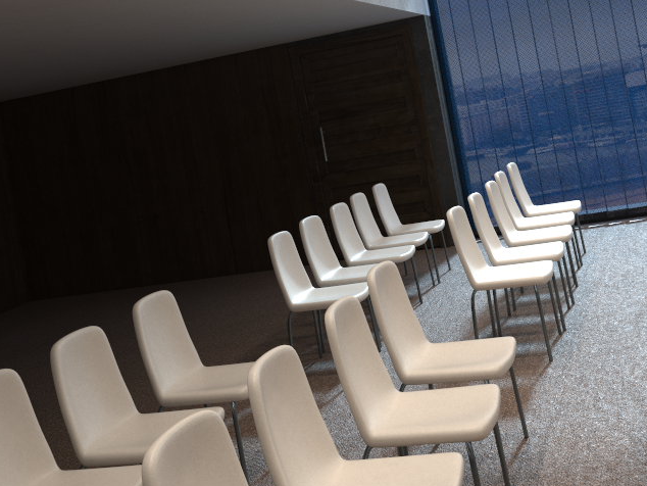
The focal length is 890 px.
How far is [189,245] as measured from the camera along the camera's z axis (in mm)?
10569

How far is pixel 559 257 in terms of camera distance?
5746 mm

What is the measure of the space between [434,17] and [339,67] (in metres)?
1.17

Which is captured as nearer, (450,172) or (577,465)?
(577,465)

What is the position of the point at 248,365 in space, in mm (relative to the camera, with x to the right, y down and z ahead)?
(-359, 575, 4559)

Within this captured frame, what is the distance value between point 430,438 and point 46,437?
128 inches

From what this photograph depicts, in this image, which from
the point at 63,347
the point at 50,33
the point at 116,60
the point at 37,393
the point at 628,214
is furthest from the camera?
the point at 628,214

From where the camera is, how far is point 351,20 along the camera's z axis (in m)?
8.51

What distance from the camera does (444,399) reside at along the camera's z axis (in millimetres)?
3534

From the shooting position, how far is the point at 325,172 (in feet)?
32.4

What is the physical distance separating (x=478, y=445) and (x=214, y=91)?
6665mm

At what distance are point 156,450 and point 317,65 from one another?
25.6ft

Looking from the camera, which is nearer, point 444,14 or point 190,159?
point 444,14

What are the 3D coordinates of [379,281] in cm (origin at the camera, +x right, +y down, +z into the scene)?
(25, 16, 406)

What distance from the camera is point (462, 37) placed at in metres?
9.27

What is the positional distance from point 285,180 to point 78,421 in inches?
252

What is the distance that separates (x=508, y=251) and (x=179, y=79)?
5361 millimetres

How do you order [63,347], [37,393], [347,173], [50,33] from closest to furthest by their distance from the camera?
[63,347] → [50,33] → [37,393] → [347,173]

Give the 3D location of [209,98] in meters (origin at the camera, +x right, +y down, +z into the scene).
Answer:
(-1.30, -1.63, 10.13)

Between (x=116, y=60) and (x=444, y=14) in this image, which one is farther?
(x=444, y=14)

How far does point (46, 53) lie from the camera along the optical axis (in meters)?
7.00

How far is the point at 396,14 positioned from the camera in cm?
866

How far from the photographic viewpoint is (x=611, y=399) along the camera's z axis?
448cm
